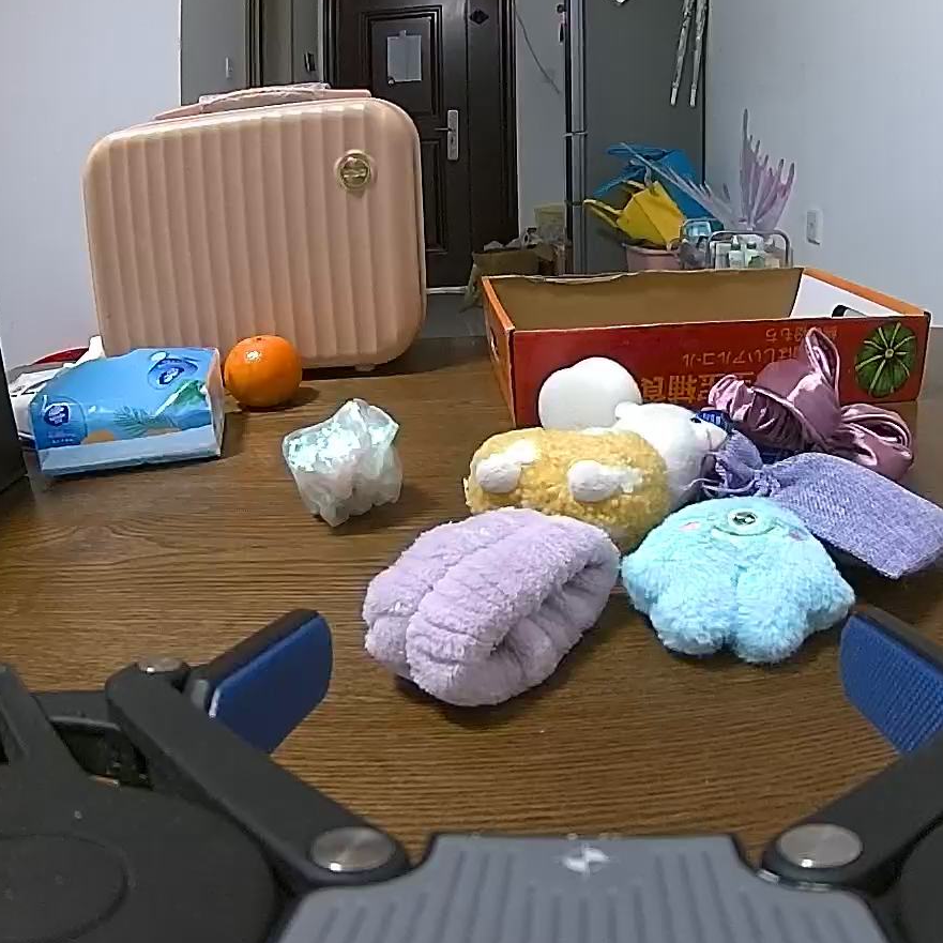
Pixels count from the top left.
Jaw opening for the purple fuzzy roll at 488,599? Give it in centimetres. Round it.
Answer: 7 centimeters
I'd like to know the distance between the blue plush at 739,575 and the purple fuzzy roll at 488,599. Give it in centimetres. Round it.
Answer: 10 centimeters
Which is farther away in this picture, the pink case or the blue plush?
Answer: the pink case
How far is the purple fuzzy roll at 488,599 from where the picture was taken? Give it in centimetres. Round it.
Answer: 27 centimeters
